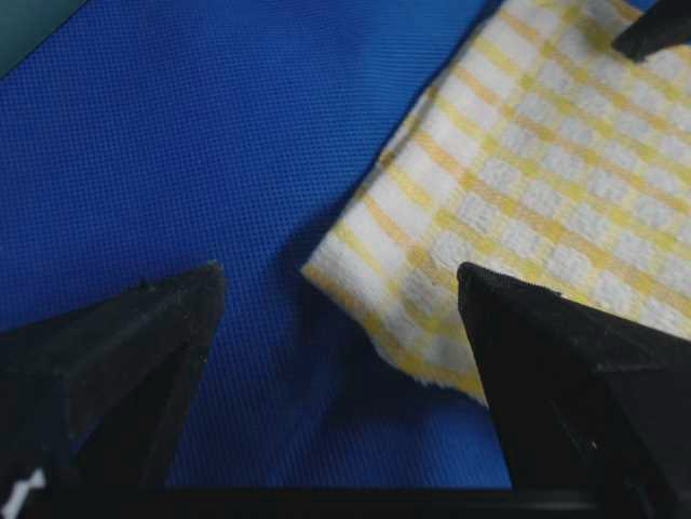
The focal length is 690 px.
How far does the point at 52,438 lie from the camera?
0.294ft

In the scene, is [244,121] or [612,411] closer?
[612,411]

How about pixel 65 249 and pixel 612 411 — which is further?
pixel 65 249

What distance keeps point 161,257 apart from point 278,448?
54 millimetres

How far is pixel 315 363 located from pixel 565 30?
133 mm

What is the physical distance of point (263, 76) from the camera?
0.19m

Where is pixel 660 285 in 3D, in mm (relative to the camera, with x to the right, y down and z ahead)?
(87, 8, 182)

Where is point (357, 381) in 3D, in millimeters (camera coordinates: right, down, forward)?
(6, 31, 167)

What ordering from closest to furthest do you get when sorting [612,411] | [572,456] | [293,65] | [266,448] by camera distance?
[612,411] < [572,456] < [266,448] < [293,65]

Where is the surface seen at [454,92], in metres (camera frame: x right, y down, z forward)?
(0.035, -0.047, 0.198)

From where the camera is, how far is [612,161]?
0.20m

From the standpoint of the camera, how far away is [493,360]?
0.462 ft

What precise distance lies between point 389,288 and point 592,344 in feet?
0.23

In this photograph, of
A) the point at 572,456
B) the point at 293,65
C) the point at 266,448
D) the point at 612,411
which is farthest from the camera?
the point at 293,65

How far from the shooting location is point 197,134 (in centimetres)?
18.1

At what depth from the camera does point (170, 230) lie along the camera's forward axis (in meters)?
0.17

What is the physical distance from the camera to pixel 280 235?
175mm

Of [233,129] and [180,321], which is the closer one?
[180,321]

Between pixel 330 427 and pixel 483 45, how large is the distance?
12.2cm

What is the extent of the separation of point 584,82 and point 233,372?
0.14 meters

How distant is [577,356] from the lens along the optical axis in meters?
0.10

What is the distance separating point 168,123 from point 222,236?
35mm

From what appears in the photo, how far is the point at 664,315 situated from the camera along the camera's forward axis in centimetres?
17.9
